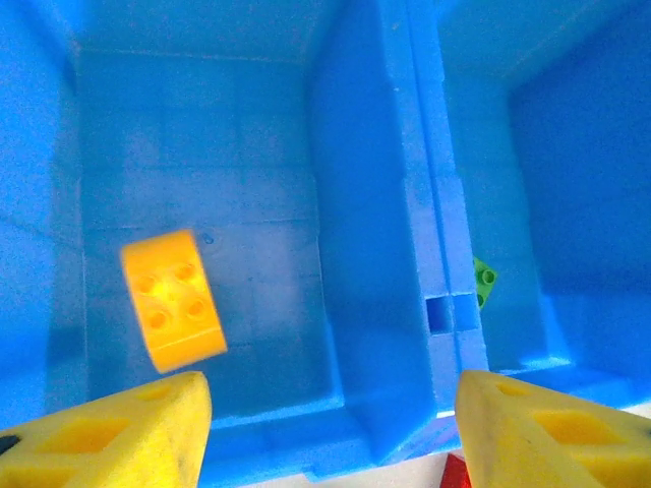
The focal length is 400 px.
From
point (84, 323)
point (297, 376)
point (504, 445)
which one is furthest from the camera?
point (297, 376)

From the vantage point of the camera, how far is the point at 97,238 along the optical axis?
20.4cm

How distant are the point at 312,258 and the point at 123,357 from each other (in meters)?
0.111

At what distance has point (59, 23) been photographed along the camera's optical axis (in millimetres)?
192

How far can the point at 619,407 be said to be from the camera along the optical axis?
212 millimetres

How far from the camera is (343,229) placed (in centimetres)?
19.8

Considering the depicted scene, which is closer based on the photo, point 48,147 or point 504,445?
point 504,445

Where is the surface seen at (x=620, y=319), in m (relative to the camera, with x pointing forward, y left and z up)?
(0.220, -0.164, -0.042)

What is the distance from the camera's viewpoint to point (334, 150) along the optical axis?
0.205 meters

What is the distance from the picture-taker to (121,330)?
0.659 feet

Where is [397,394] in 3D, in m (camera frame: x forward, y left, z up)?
(0.151, -0.027, -0.057)

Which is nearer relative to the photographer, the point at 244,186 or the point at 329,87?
the point at 329,87

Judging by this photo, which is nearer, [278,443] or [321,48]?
[278,443]

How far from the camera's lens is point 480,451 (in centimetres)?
8.1

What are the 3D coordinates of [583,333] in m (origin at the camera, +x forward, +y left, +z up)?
(0.242, -0.157, -0.055)

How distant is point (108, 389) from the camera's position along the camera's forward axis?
0.195 meters

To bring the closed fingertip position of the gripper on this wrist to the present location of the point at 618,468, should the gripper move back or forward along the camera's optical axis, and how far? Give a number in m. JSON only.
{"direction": "back", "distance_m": 0.036}

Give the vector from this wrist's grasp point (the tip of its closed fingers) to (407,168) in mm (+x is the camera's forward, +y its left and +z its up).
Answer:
(42, -26, 60)

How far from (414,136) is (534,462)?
0.105 metres

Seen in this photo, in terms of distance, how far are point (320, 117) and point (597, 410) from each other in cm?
19.0

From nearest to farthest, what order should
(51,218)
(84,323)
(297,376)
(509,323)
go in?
(51,218)
(84,323)
(297,376)
(509,323)

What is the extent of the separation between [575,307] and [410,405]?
0.544ft

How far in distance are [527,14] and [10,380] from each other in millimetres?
296

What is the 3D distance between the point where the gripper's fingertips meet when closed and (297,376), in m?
0.134

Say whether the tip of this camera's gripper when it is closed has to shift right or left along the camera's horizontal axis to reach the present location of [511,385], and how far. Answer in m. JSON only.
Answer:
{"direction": "right", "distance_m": 0.036}

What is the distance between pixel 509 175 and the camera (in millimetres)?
280

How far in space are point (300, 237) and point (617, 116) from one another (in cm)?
18.7
